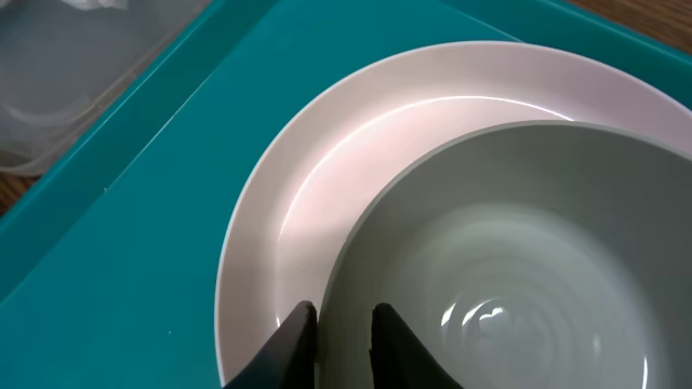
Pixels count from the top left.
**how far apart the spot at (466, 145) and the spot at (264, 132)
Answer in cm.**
8.9 cm.

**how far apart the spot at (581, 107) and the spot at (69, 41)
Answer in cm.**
24.1 cm.

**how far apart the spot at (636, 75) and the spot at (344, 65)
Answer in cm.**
12.7 cm.

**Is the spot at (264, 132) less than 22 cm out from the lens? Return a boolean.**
True

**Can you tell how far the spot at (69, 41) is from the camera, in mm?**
176 mm.

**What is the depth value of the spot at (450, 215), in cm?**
12.9 cm.

